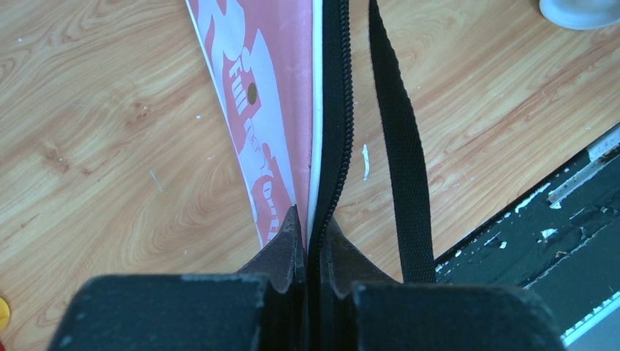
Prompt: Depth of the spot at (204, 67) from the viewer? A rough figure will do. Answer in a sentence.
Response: The picture puts the spot at (204, 67) at a depth of 29 cm.

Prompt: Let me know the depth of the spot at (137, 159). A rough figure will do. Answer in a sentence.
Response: The camera sees the spot at (137, 159) at a depth of 29 cm.

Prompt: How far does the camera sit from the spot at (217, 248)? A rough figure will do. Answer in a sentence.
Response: The spot at (217, 248) has a depth from the camera of 29 cm.

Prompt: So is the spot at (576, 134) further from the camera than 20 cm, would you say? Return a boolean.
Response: True

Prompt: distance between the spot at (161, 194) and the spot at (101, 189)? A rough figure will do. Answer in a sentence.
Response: The actual distance between the spot at (161, 194) and the spot at (101, 189) is close to 6 cm.

